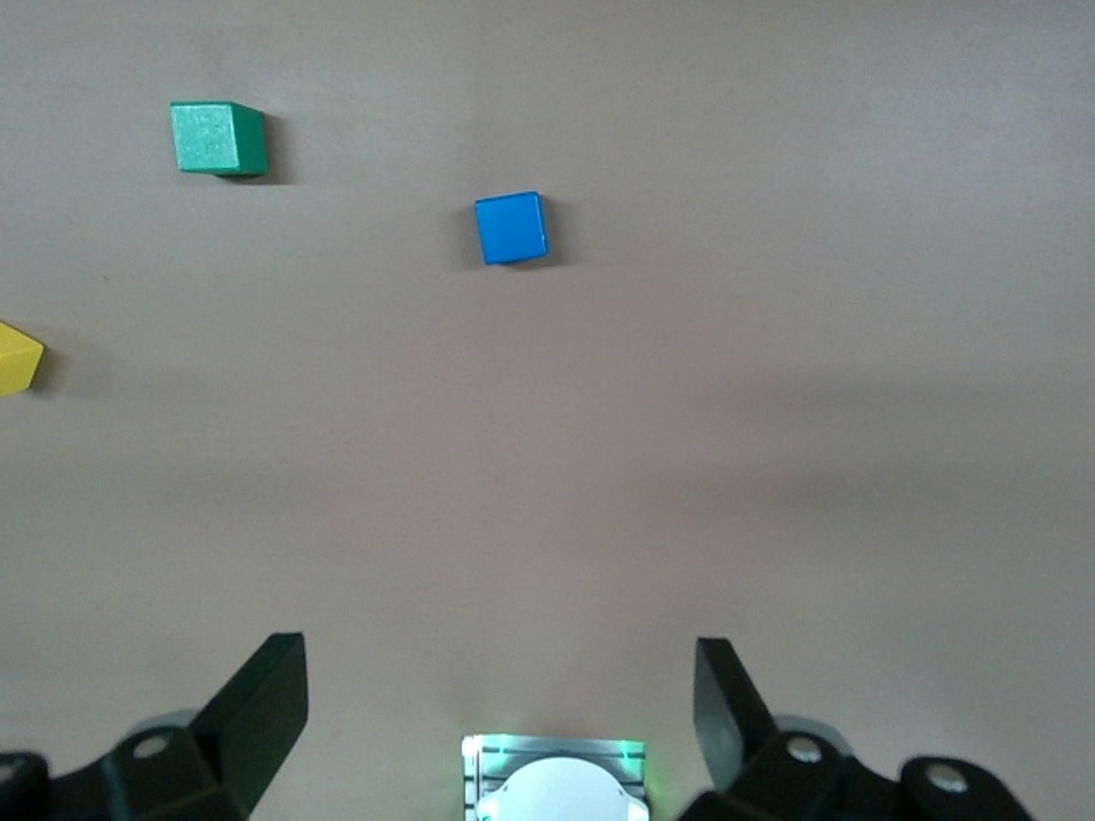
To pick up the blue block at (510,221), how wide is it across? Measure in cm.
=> about 5.0 centimetres
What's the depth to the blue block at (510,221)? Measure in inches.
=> about 19.7 inches
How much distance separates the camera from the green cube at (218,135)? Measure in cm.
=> about 49.6 centimetres
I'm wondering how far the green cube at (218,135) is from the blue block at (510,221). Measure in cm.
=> about 23.0 centimetres
